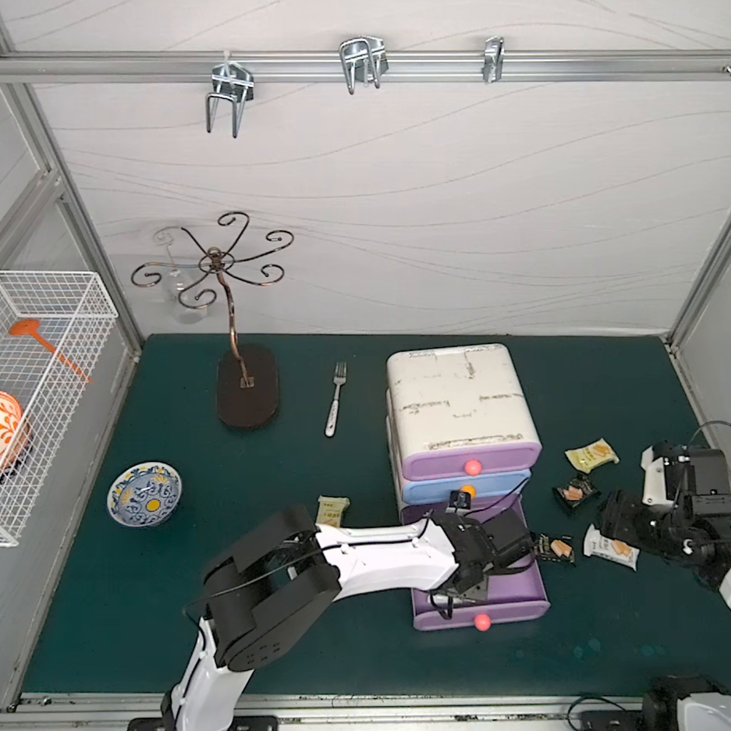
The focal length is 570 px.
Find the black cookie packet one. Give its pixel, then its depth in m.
(568, 498), 0.980 m
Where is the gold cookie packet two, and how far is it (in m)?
(587, 459), 1.029 m
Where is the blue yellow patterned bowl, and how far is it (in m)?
(144, 494), 0.976 m
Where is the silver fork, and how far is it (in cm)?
(339, 375), 117.1 cm
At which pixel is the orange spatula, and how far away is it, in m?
(24, 327), 0.789 m
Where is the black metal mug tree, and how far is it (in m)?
(246, 382), 1.132 m
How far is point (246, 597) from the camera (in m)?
0.491
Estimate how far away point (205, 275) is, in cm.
88.3
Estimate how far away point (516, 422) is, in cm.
83.4
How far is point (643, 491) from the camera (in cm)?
74.4
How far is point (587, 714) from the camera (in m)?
0.772
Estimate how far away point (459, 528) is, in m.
0.662
